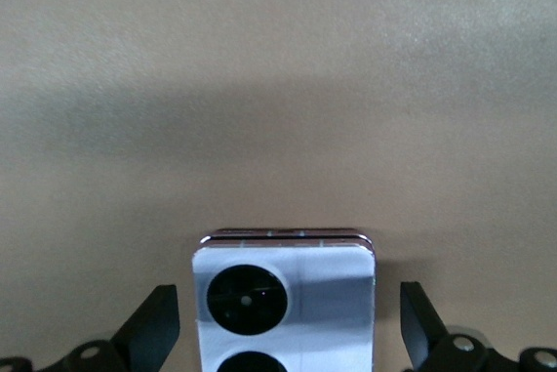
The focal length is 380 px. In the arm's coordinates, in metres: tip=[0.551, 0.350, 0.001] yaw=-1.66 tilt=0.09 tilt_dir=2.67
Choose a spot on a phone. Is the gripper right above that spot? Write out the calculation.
Phone: pixel (285, 306)
Spot straight below the gripper: (289, 289)
Offset right in the picture: about 0.000 m
Offset up in the picture: about 0.002 m
Picture right, in the arm's axes = (cos(yaw), sin(yaw)) = (cos(-1.66), sin(-1.66)) = (-0.089, -0.996)
Picture up, in the arm's axes = (-sin(yaw), cos(yaw)) = (0.996, -0.089)
Move = offset right * picture right + offset up * picture up = 0.000 * (-0.089, -0.996) + 0.002 * (0.996, -0.089) = (0.002, 0.000) m
Goal = tip + move = (0.551, 0.350) + (0.002, 0.000) = (0.553, 0.350) m
Distance to move = sqrt(0.002^2 + 0.000^2) = 0.002 m
Lined up (within 0.02 m)? 0.002 < 0.02, so yes
